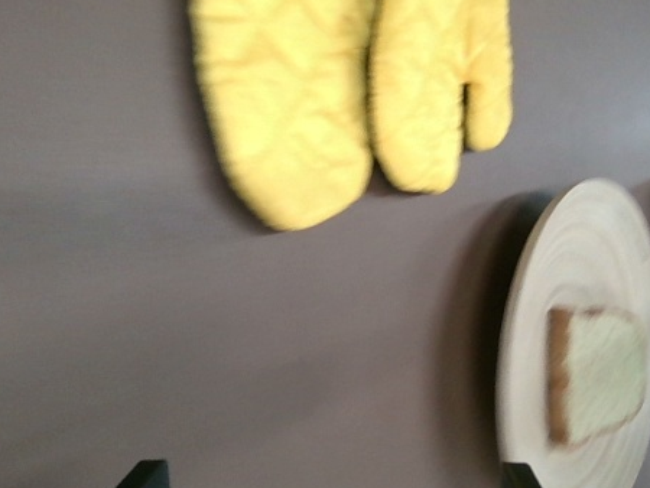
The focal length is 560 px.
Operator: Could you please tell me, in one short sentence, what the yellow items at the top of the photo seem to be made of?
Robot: They seem to be made of quilted, padded fabric.
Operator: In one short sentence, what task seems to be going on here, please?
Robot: The gripper seems to be moving over a surface with kitchen items and food, perhaps to handle one of them, though the exact task isn't clear.
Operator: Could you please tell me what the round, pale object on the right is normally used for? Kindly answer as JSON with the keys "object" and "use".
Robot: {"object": "plate", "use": "holding or serving food"}
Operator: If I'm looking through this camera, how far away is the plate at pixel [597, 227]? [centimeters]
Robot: approximately 47.3 cm
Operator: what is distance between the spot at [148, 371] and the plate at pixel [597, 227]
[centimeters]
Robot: approximately 39.6 cm
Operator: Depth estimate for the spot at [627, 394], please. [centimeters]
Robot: approximately 48.2 cm
